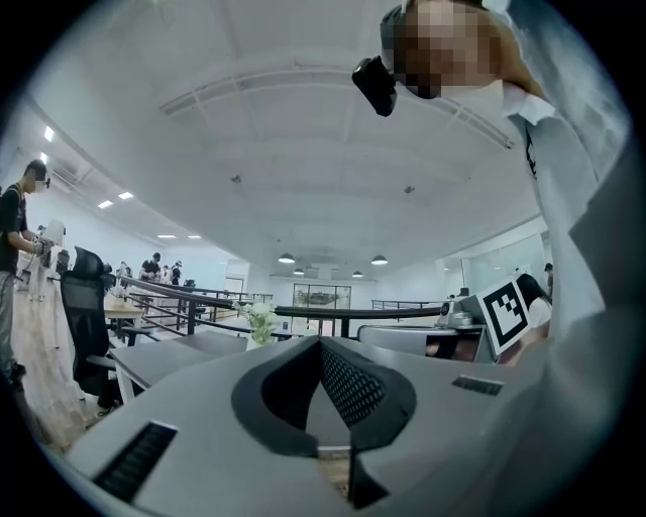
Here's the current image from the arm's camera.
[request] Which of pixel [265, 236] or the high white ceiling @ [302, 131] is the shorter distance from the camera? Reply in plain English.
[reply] Checking pixel [265, 236] against the high white ceiling @ [302, 131], the one with less depth is the high white ceiling @ [302, 131].
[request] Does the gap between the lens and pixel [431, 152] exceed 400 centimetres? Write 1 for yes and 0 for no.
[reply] 0
